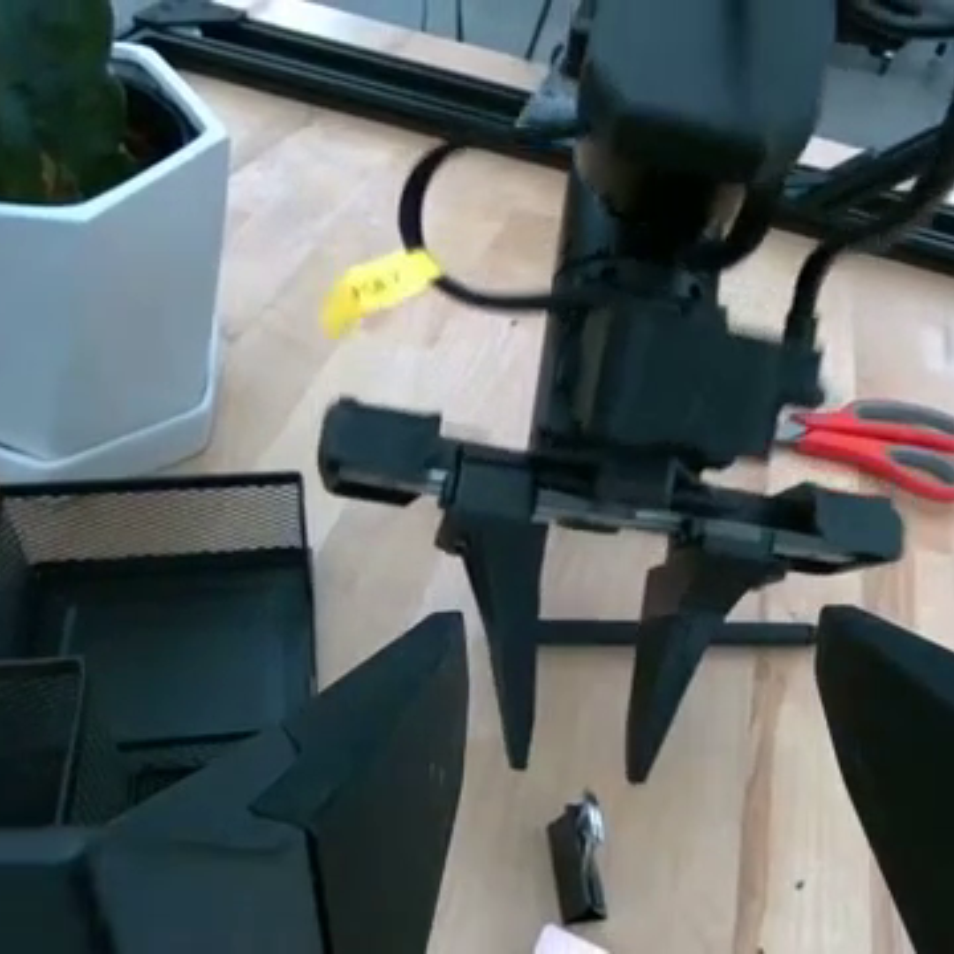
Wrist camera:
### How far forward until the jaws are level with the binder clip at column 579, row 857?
about 12.7 cm

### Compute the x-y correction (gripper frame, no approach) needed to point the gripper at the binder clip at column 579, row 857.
left 0.4 cm, down 15.6 cm

